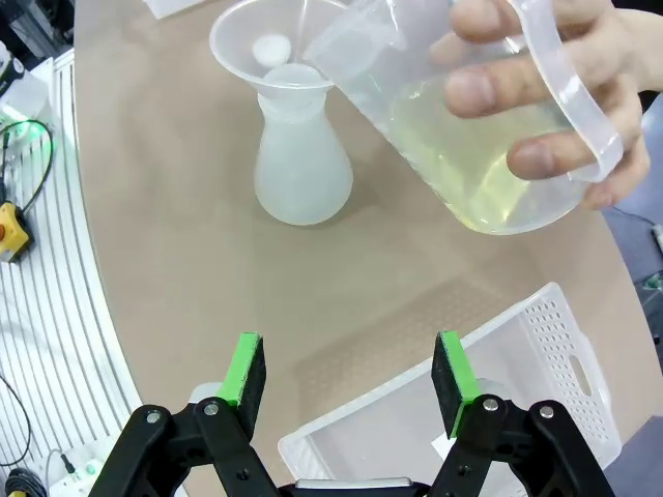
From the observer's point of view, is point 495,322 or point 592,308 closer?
point 495,322

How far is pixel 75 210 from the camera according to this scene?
1.754 feet

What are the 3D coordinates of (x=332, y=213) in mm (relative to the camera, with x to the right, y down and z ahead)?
(-3, -40, 384)

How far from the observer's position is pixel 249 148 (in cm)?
41.2

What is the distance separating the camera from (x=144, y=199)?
395 millimetres

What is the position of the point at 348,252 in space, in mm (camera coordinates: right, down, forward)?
(14, 0, 387)

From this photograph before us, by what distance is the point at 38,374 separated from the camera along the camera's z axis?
460 millimetres

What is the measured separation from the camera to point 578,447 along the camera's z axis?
7.1 centimetres

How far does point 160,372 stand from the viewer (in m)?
0.35

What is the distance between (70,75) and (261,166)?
66.9cm

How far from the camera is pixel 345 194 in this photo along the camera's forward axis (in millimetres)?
378

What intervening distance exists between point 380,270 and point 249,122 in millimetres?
232

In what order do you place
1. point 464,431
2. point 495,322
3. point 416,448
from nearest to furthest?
point 464,431, point 495,322, point 416,448

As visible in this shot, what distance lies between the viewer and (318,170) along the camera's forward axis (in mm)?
318

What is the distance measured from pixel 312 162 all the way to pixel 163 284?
0.693 feet

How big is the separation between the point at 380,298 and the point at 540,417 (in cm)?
29.2

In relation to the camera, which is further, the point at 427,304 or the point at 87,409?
the point at 87,409
